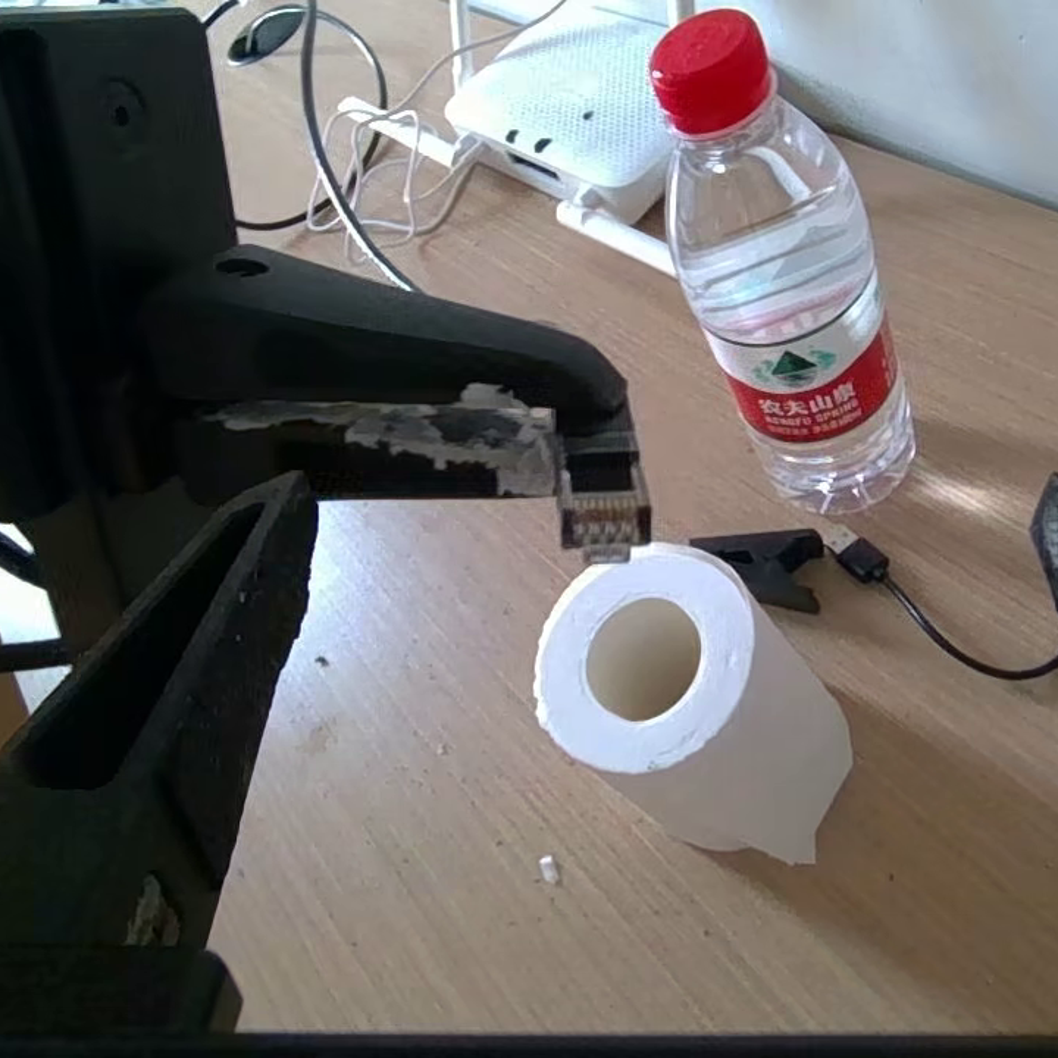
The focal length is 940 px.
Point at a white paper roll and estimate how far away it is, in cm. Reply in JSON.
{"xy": [673, 692], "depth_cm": 30.0}
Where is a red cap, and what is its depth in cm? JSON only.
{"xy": [713, 75], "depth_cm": 27.6}
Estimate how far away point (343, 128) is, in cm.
75.7
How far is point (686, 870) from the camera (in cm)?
35.7
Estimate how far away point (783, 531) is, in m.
0.399
